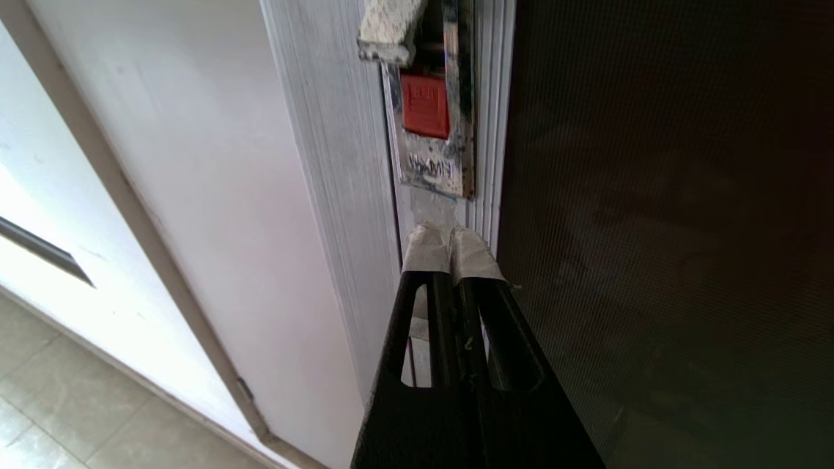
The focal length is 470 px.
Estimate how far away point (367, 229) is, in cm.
19.4
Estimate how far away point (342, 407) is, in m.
0.942
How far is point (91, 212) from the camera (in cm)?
90.0
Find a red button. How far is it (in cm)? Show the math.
Position in the image: (423, 89)
Endpoints: (423, 76), (426, 135)
Span in the image = sqrt((426 - 423)^2 + (135 - 76)^2) = 59 px
Actual span: about 1.6 cm
Distance = focal length * actual span / span in the image = 470 * 1.6 / 59 = 12.7 cm
